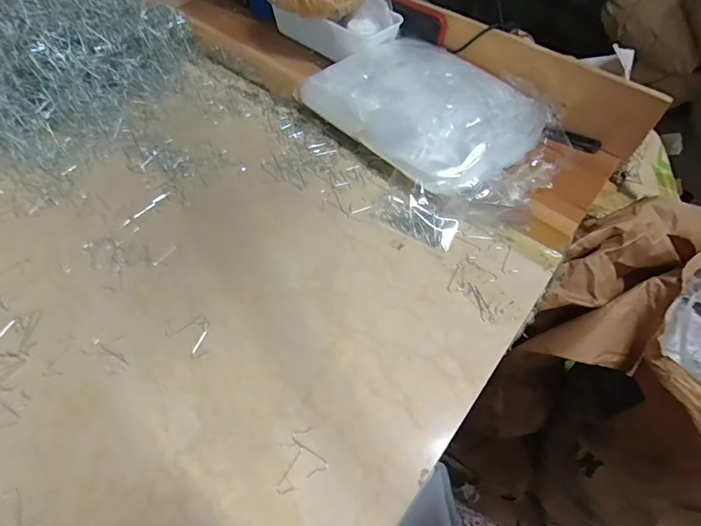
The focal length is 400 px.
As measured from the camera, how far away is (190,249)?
16.14 inches

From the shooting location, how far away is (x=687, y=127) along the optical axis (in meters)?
1.37

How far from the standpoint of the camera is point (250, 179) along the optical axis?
0.47 meters

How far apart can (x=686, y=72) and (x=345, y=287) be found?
1.42 m

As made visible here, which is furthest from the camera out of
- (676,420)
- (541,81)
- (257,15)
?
(257,15)

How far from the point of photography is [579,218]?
462mm

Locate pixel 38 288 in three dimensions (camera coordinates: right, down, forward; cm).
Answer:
(-29.2, 2.4, 37.9)

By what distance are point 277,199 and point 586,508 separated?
2.422ft

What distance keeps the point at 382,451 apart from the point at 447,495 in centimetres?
7.0

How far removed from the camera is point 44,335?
355mm

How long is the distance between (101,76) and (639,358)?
2.413ft

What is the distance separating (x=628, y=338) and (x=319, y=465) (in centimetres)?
40.4

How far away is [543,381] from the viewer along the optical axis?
739 mm

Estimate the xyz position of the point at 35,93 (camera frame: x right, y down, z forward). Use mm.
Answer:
(-361, -194, 464)

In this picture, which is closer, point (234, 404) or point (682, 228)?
point (234, 404)

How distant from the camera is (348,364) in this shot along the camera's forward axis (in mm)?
353

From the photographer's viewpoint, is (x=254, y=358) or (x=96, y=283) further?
(x=96, y=283)

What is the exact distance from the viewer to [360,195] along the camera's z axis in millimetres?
467

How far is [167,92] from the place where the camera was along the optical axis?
0.55m

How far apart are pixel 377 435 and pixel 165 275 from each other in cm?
24.8

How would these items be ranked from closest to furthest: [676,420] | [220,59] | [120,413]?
[120,413] → [676,420] → [220,59]

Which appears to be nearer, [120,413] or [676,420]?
[120,413]

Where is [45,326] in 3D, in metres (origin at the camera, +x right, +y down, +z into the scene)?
(-0.270, 0.056, 0.359)
